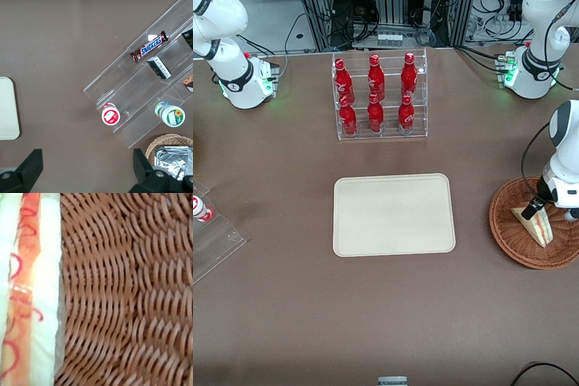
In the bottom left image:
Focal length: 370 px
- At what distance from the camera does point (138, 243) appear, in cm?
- 25.3 centimeters
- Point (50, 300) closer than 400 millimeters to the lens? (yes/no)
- yes
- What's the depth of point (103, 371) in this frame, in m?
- 0.259 meters
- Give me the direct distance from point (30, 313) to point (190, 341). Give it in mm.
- 110 millimeters
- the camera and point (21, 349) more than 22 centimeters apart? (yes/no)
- no
